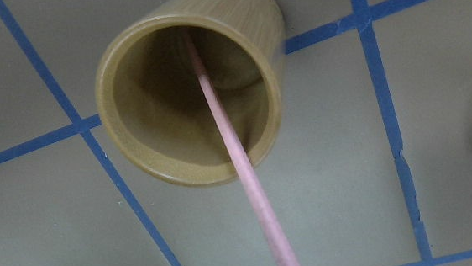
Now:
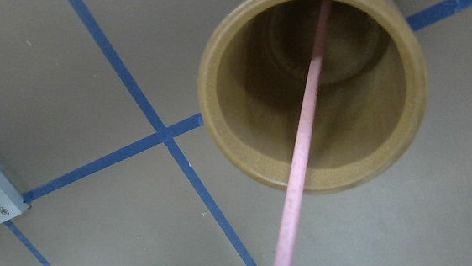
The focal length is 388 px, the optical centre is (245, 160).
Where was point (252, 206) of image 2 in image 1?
[166, 196]
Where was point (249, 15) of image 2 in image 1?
[139, 35]
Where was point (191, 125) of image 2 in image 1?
hidden
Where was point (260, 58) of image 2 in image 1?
[168, 62]
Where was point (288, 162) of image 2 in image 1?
[181, 158]
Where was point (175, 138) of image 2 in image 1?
[91, 129]
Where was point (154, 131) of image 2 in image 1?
[71, 122]
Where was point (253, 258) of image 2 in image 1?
[167, 244]
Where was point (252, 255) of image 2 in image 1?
[166, 241]
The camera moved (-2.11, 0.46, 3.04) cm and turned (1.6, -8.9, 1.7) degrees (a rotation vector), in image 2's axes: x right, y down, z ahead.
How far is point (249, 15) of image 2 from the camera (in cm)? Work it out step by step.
Match in image 1: (139, 35)
Lens distortion: small
Corrected for the turn = (139, 35) rotated by (-1.6, 8.9, -1.7) degrees = (199, 53)
Parallax in x = 199 − 249 = -50 px
Pixels from centre = 199 − 245 = -46 px
Depth = (focal length × move right − pixels from centre × move ahead) / parallax = (388 × (-2.11) − (-46) × 3.04) / (-50) = (-818.68 − (-139.84)) / (-50) = -678.84 / (-50) = 13.6 cm
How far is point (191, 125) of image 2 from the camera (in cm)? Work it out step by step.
Match in image 1: hidden, so can't triangulate
Estimated depth ≈ 30.5 cm
